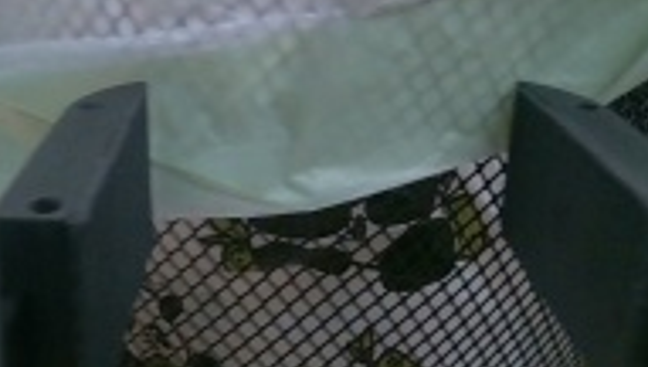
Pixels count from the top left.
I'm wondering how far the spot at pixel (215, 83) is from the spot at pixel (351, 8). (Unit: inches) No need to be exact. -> Approx. 1 in.
